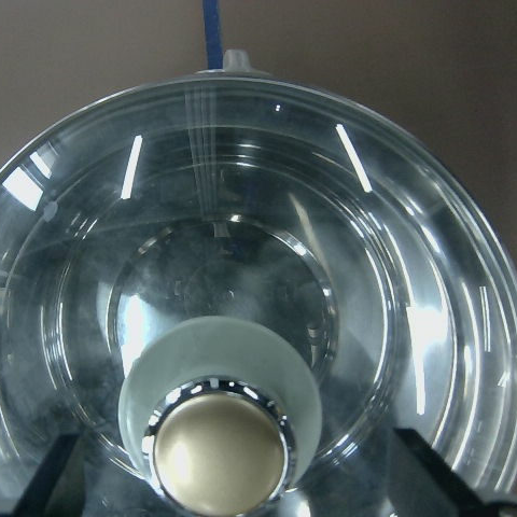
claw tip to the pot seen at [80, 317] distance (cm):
13.4
